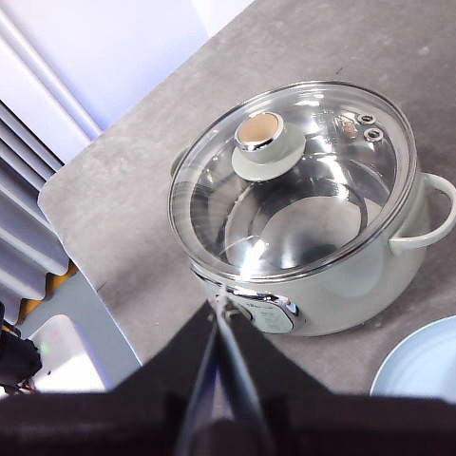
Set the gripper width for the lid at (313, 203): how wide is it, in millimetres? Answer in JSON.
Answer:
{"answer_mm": 233}
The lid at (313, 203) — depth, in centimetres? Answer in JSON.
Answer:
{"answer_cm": 51.1}
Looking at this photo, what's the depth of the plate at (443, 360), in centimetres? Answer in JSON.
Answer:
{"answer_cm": 38.1}
